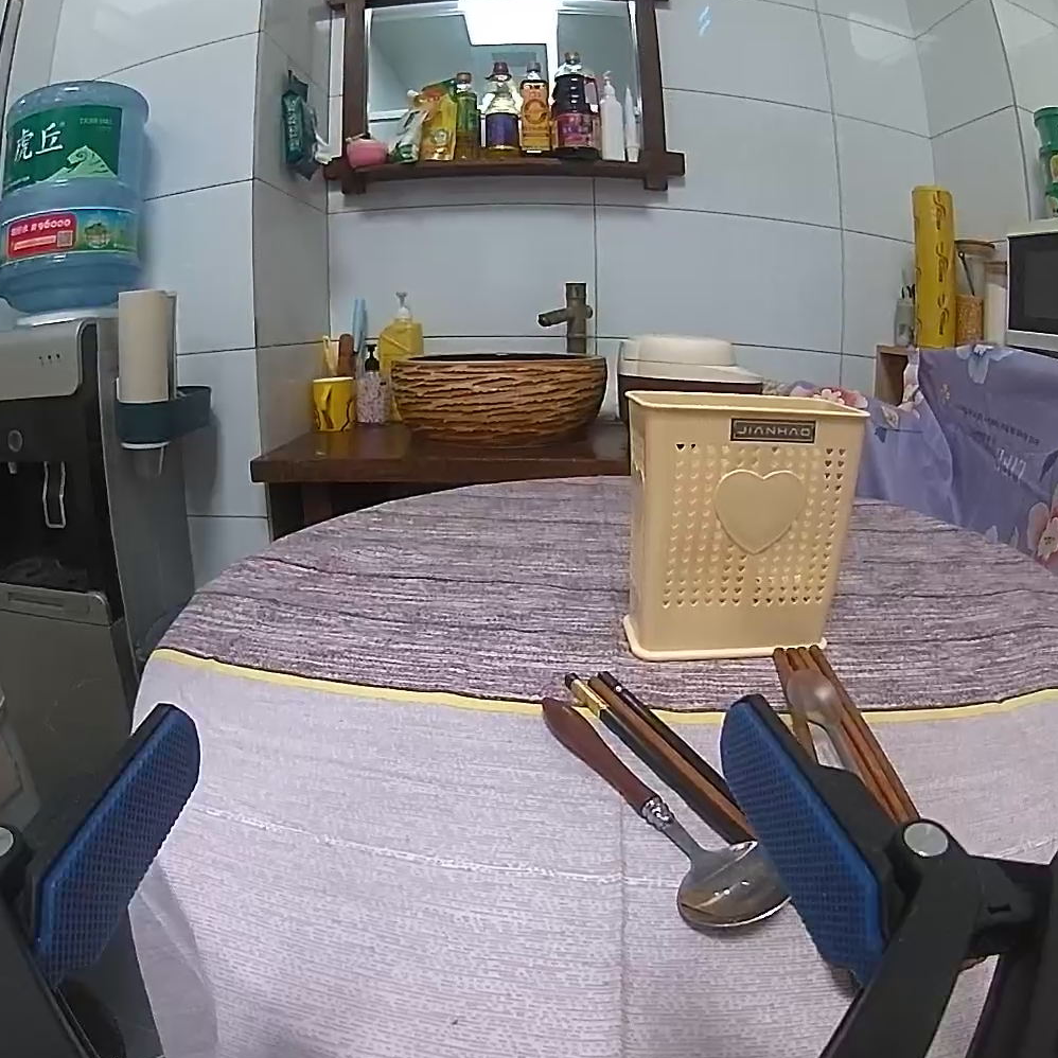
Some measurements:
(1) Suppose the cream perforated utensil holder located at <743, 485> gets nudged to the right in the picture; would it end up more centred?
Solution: no
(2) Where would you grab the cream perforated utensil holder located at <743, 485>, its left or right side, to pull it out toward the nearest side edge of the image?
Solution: right
